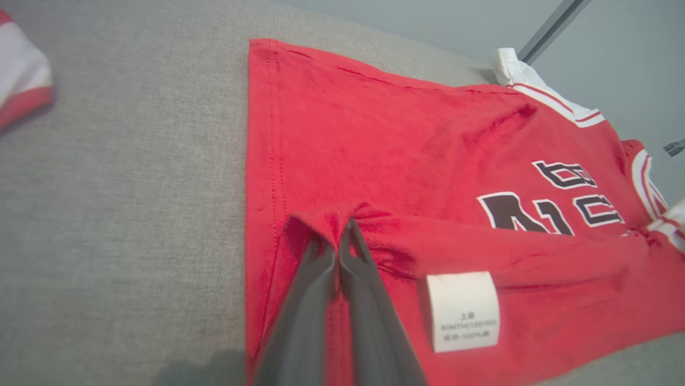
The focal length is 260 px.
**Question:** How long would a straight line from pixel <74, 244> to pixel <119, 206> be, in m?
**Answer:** 0.020 metres.

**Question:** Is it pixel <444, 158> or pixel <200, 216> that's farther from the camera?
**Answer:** Pixel <444, 158>.

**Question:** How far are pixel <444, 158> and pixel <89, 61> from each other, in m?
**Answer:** 0.218 metres.

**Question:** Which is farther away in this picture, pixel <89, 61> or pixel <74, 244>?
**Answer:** Pixel <89, 61>.

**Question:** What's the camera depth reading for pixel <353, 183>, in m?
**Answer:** 0.148 metres.

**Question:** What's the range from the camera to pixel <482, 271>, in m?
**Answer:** 0.122 metres.

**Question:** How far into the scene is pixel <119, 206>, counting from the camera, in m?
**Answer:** 0.107 metres.

